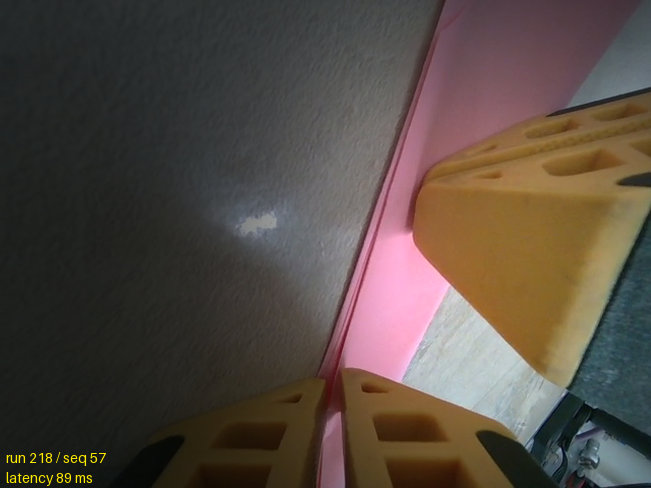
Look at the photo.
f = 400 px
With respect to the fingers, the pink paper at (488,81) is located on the right.
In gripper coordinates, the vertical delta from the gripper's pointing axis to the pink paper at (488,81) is 7 centimetres up.
